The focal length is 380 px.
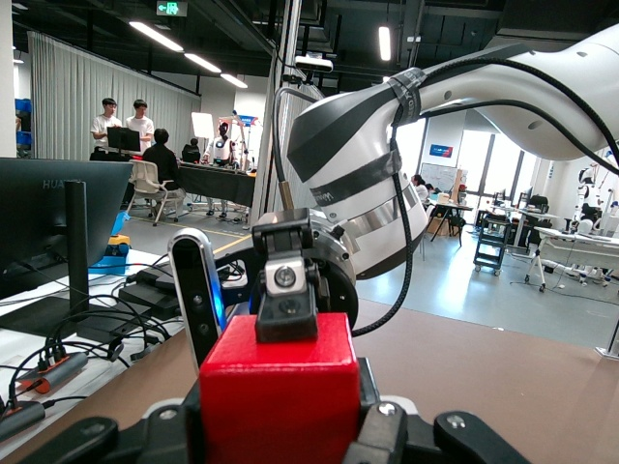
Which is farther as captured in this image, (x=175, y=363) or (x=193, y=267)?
(x=175, y=363)

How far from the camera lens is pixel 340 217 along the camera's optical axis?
392 mm

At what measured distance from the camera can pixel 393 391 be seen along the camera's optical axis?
0.805 m

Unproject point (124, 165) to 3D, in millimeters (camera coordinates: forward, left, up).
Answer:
(1069, 541, 203)

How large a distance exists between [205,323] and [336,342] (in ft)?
0.459

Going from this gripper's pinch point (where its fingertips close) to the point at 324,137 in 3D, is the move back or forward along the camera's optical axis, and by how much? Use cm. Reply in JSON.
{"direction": "forward", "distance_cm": 20.5}

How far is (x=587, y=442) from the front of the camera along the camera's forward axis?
733 millimetres

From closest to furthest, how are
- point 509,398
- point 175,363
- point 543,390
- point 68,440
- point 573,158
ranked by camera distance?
point 68,440
point 573,158
point 175,363
point 509,398
point 543,390

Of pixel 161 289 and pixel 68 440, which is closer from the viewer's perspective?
pixel 68 440

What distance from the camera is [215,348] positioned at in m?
0.122

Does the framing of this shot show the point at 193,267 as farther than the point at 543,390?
No

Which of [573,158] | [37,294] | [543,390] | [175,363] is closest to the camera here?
[573,158]

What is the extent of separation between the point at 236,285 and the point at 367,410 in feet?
0.842

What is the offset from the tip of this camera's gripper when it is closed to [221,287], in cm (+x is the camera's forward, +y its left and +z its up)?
(17.4, 7.2, 1.6)

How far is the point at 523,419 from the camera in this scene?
77.5 centimetres

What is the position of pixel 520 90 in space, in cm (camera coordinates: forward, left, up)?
(38.7, -21.7, 15.2)

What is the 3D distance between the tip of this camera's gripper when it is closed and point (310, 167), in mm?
258

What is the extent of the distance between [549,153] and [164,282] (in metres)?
0.974

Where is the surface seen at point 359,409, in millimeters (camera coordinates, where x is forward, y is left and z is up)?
(115, -14, -53)

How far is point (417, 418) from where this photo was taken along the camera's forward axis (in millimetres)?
114

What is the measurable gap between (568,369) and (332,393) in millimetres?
1212

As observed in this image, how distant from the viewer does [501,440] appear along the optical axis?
9.9 centimetres

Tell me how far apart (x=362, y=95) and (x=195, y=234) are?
235mm

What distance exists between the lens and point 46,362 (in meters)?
0.674

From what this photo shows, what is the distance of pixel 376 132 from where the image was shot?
0.375m

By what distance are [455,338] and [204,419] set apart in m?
1.154

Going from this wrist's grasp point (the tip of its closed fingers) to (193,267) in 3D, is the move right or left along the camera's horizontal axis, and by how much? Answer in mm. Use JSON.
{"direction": "left", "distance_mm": 66}
